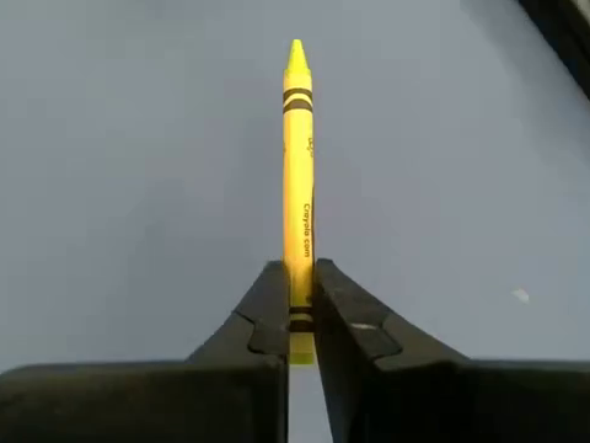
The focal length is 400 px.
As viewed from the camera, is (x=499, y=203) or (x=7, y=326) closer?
(x=7, y=326)

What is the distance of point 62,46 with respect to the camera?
0.127m

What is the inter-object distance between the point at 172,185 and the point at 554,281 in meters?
0.173

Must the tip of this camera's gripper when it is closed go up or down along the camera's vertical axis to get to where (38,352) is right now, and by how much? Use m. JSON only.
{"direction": "down", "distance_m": 0.023}

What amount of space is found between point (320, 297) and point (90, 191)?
8.7 cm

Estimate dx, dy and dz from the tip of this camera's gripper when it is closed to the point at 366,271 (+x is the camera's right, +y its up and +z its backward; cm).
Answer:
(2.6, -0.1, -5.0)

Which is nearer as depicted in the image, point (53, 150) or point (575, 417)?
point (575, 417)

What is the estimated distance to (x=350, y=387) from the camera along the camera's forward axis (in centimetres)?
7.0

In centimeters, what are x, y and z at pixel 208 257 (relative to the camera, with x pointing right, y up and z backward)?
(-3.1, -1.3, -14.0)

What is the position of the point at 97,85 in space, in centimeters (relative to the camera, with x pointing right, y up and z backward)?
(-6.7, 4.6, -13.0)

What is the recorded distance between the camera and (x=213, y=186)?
0.141 m

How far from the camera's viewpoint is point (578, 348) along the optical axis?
191 millimetres

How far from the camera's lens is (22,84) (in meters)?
0.123

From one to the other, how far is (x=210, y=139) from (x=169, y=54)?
0.033 m

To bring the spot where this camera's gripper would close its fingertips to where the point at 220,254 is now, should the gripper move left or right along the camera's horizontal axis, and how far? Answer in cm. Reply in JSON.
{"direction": "left", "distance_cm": 2.8}

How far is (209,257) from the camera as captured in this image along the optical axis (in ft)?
0.458

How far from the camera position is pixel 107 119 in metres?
0.131

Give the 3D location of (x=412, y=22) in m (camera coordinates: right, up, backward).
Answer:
(0.049, 0.084, -0.173)

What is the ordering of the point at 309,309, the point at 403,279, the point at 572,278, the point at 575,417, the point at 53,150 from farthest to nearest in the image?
the point at 572,278, the point at 403,279, the point at 53,150, the point at 309,309, the point at 575,417

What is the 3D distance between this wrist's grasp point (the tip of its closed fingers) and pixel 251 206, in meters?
0.047

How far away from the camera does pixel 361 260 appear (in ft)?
0.521

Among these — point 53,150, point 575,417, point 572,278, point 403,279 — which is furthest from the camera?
point 572,278

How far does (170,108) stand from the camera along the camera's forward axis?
0.138 metres

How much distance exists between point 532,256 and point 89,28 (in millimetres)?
201

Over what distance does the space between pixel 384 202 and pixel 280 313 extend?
99mm

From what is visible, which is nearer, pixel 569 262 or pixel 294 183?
pixel 294 183

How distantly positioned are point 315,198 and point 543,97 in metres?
0.125
